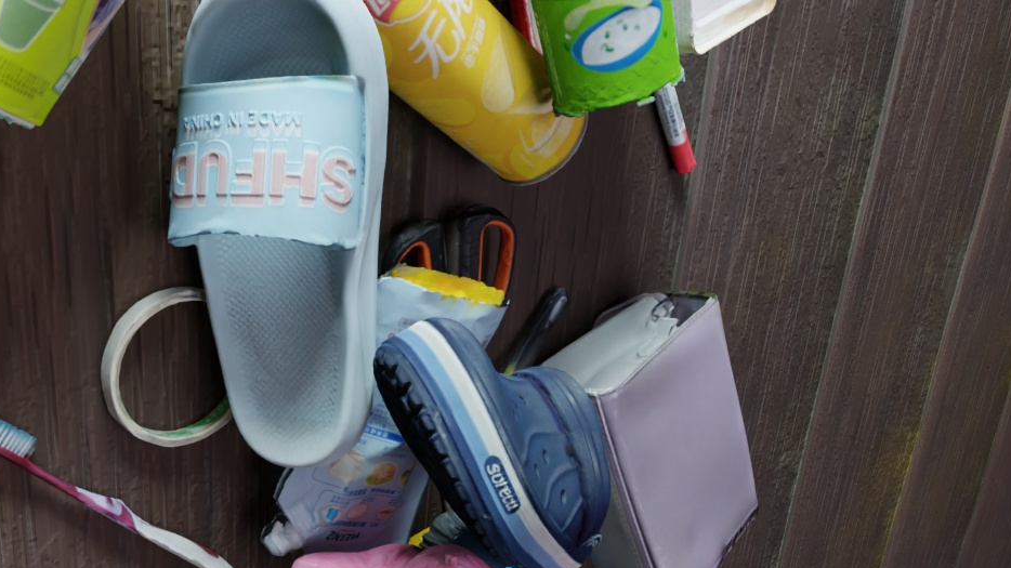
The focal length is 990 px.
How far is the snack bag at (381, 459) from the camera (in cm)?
57.1
